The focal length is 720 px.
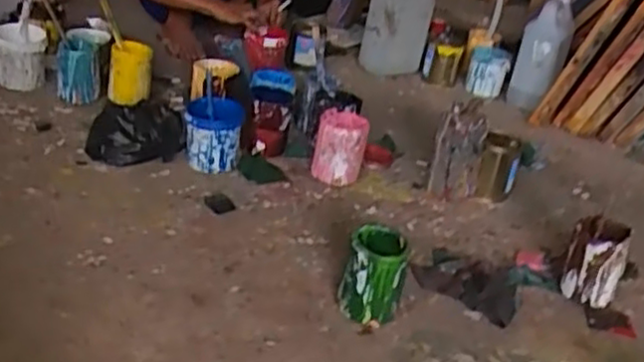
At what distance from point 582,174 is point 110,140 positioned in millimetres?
1086

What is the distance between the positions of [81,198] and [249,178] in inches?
14.20

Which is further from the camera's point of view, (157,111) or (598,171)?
(598,171)

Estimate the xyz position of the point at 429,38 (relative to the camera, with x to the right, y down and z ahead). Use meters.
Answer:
(0.301, -0.400, 2.018)

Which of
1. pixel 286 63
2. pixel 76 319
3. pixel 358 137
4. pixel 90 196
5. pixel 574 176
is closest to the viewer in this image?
pixel 76 319

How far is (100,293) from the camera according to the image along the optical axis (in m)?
1.104

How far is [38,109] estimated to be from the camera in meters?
1.527

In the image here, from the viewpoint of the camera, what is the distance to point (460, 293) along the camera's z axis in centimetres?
122.5

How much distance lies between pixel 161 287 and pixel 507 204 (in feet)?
2.441

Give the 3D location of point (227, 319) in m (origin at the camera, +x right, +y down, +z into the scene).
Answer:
(-0.145, 0.212, 1.096)

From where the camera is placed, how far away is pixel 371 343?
110.1cm

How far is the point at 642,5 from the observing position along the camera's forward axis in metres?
1.665

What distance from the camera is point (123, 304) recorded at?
1097 mm

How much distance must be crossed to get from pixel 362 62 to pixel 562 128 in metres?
0.581

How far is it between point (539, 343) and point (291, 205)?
521mm

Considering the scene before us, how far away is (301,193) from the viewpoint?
56.69 inches

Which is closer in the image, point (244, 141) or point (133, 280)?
point (133, 280)

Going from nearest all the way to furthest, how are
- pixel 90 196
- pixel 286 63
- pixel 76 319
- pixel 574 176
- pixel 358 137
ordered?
pixel 76 319 < pixel 90 196 < pixel 358 137 < pixel 574 176 < pixel 286 63

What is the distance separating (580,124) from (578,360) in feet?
2.919

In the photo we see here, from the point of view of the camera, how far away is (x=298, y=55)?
6.324ft

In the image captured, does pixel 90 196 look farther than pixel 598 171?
No

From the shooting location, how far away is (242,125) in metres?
1.427

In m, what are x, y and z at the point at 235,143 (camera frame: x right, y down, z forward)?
(-0.174, -0.075, 1.437)
